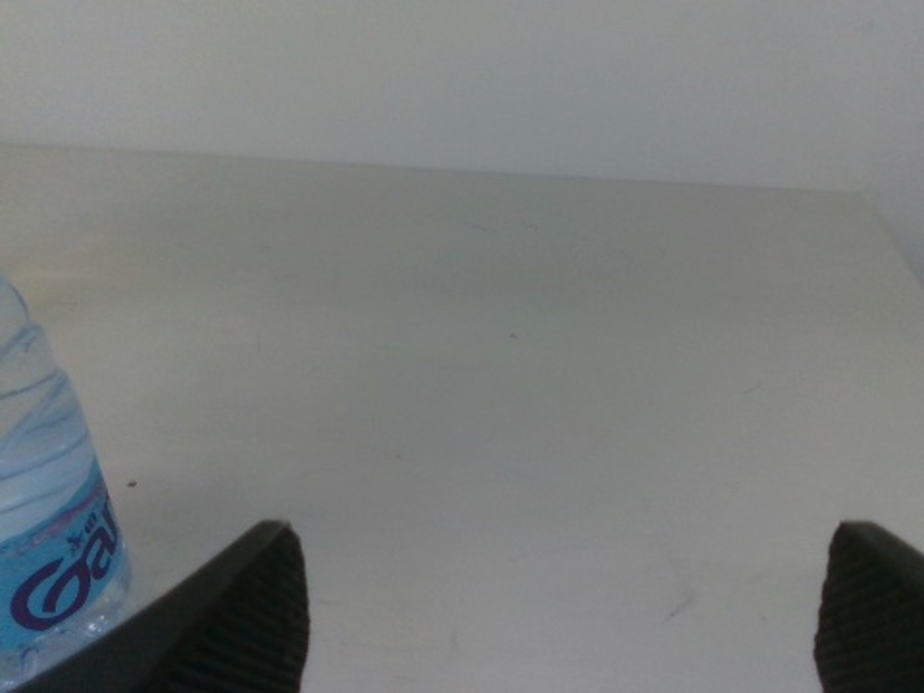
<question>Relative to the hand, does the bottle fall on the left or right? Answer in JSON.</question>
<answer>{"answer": "left"}</answer>
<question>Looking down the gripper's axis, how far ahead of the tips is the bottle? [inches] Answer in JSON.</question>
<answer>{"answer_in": 3.7}</answer>
